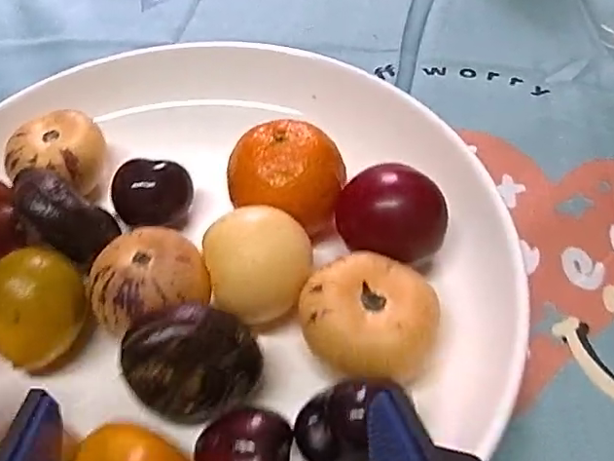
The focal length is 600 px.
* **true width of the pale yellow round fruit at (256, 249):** 3.4 centimetres.
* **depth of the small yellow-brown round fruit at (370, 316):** 17.9 centimetres.
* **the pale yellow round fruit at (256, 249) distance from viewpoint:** 19.4 centimetres.
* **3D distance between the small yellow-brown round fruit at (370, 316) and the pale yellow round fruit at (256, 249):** 4.3 centimetres.
